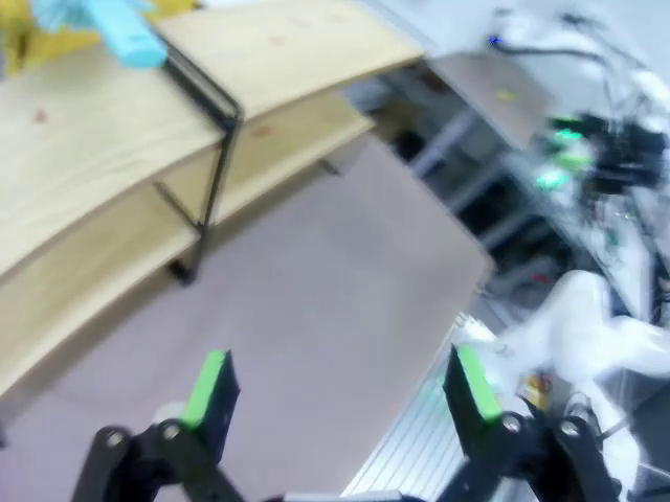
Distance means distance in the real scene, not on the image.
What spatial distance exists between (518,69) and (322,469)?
2655 mm

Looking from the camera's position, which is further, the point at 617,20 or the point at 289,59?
the point at 617,20

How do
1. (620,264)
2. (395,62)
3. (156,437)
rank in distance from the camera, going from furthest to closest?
(620,264)
(395,62)
(156,437)

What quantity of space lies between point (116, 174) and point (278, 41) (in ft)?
0.89

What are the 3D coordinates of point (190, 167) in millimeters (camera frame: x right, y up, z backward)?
(-202, 123, -492)

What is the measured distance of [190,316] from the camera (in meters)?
0.56

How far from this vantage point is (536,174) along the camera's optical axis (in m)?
1.63

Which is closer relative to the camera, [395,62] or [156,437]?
[156,437]

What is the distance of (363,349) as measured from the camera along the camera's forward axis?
666mm

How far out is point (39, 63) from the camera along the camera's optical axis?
0.26 metres

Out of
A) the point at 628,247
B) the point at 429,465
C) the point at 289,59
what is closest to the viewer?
the point at 289,59

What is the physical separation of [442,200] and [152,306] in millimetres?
2149

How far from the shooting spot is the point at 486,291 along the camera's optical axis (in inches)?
85.02

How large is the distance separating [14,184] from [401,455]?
0.82 metres

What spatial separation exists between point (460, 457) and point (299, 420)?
49.2cm

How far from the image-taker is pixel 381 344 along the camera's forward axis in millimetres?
688

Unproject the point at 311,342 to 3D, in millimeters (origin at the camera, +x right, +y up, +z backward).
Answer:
(-41, -145, -629)

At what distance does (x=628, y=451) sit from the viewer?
36.51 inches

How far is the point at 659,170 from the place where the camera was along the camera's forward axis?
0.36 meters

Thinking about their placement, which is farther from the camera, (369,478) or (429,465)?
(429,465)

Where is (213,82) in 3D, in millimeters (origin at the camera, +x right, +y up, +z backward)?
(-110, 157, -304)

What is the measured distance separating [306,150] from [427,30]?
5.615ft

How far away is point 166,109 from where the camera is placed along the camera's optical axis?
0.29m
